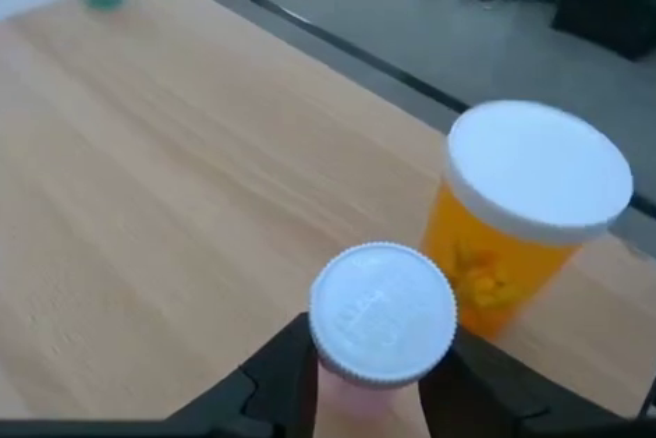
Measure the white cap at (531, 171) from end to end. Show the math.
True size ≈ 4.2 cm
Opposite edges: (449, 138), (623, 208)
Size in the image = √((623 − 449)² + (208 − 138)²) = 188 px
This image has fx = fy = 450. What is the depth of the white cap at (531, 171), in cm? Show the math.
Depth = focal length × true size ÷ size in the image = 450 × 4.2 ÷ 188 = 10.1 cm
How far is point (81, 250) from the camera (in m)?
0.17
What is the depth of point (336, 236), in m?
0.17
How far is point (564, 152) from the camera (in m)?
0.11
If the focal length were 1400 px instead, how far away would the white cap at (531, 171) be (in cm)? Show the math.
Depth = focal length × true size ÷ size in the image = 1400 × 4.2 ÷ 188 = 31.3 cm
